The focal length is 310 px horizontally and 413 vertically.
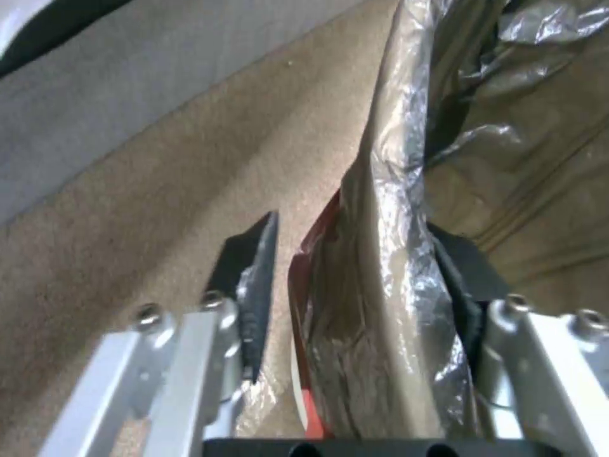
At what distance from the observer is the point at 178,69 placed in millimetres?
307

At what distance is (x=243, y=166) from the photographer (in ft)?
1.114

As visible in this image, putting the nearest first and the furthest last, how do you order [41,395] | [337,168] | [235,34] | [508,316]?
[508,316] < [41,395] < [235,34] < [337,168]

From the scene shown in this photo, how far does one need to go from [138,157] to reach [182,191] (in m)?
0.074

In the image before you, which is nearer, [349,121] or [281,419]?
[281,419]

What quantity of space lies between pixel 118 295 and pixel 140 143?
5.51 inches

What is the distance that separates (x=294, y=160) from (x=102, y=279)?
210mm

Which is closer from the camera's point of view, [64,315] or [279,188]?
[64,315]

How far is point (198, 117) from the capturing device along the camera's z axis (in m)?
0.349

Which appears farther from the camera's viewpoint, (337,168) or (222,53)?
(337,168)

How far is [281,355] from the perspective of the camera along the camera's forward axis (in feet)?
0.965

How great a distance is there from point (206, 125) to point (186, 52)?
6.3cm

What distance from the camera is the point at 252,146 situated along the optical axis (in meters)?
0.349

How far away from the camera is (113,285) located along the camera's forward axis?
0.901ft

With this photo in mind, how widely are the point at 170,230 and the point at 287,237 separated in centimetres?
11.5

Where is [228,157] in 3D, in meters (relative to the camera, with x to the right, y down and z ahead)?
(-0.082, -0.060, 0.338)

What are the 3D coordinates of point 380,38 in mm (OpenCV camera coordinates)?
(118, -221, 477)

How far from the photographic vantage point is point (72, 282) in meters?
0.280

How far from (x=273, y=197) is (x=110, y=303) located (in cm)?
17.0

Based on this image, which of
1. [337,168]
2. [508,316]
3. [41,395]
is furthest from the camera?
[337,168]

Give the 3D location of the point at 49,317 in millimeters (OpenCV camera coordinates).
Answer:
(-218, 56, 263)

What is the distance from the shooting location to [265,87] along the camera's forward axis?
0.378 metres

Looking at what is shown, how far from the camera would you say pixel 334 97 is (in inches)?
15.87
